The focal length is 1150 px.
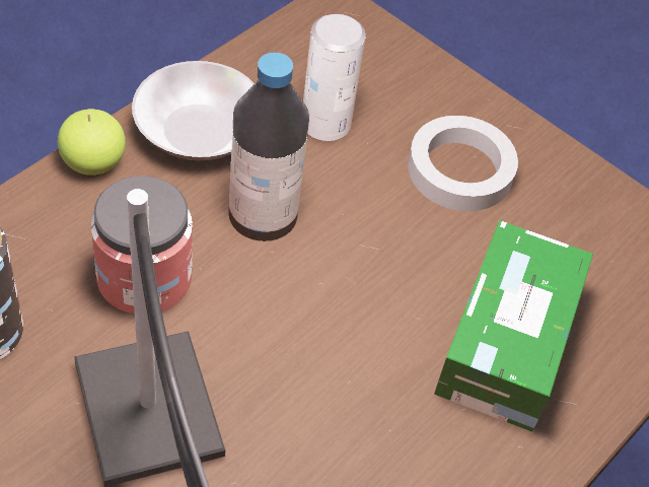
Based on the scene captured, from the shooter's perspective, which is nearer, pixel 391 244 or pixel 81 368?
pixel 81 368

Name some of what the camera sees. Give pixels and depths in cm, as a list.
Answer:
- box (515, 326): 100.1 cm
- jar (163, 241): 97.3 cm
- bottle (268, 153): 101.2 cm

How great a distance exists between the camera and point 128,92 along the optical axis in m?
2.498

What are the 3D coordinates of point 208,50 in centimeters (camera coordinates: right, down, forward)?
(-26.3, -43.8, 260.2)

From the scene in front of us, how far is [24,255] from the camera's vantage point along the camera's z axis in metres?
1.075

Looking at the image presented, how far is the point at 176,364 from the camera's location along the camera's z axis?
100.1cm

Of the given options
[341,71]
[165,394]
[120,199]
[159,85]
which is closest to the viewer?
[165,394]

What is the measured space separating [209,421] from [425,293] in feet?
0.821

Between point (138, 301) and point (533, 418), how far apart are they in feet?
1.204

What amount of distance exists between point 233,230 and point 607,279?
369mm

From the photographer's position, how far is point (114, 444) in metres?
0.949

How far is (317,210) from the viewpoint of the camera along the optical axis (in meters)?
1.141

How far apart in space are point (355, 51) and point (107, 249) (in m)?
0.310

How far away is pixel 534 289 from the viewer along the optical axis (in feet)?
3.371

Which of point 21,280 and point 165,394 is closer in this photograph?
point 165,394

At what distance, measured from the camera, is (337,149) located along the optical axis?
119.4 cm

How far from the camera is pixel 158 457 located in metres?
0.946

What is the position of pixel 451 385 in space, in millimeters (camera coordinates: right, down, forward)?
(111, 124, 1003)
